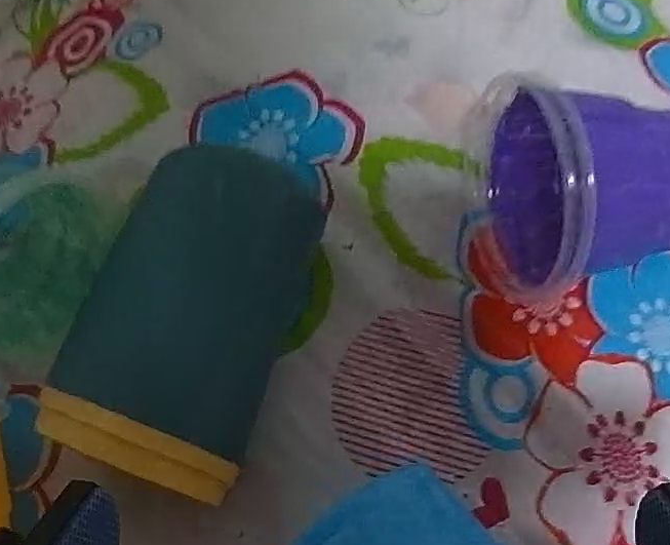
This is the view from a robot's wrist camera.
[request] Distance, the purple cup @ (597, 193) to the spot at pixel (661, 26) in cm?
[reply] 18.5 centimetres.
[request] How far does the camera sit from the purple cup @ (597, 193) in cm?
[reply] 16.9 centimetres.
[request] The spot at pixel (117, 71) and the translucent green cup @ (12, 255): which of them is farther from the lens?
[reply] The spot at pixel (117, 71).
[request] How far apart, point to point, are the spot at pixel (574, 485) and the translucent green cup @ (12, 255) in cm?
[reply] 20.6 centimetres.
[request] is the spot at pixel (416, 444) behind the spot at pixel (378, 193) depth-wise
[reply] Nope.
